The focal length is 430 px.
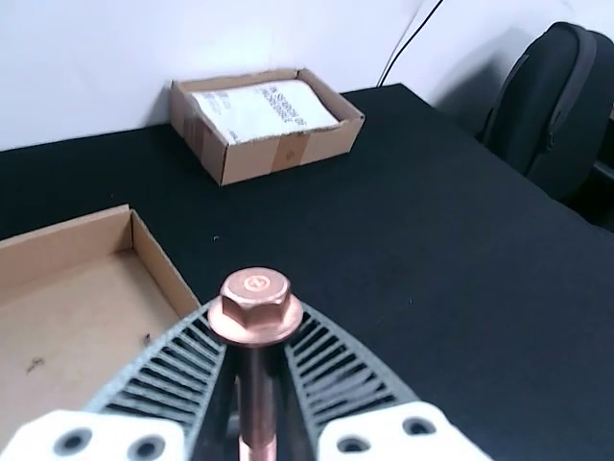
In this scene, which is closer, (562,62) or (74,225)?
(74,225)

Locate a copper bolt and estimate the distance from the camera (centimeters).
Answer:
(254, 305), 10.2 centimeters

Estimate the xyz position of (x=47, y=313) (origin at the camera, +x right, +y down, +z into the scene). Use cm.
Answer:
(-21.4, 6.9, 35.6)

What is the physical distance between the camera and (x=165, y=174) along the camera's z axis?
510 mm

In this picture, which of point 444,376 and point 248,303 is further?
point 444,376

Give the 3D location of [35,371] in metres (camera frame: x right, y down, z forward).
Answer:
(-0.201, 0.104, 0.320)

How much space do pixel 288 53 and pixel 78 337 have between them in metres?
0.483

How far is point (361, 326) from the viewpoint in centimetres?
39.9

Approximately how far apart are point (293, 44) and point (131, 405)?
63.7 cm

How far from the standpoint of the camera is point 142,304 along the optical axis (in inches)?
14.80

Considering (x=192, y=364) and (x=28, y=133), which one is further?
(x=28, y=133)

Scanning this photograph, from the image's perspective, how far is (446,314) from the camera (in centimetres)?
42.8

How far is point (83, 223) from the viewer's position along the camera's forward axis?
1.228 ft

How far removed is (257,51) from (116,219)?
1.126ft

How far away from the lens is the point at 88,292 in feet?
1.231

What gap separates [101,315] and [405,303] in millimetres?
275

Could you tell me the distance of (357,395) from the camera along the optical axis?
0.277 feet

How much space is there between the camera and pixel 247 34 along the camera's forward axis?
1.923ft
